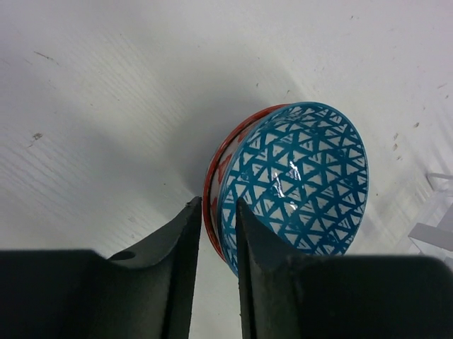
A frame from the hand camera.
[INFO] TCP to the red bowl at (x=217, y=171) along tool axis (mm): 21
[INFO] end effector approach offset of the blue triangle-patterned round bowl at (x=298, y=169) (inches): 2
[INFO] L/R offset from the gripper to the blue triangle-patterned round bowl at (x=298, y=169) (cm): right by 6
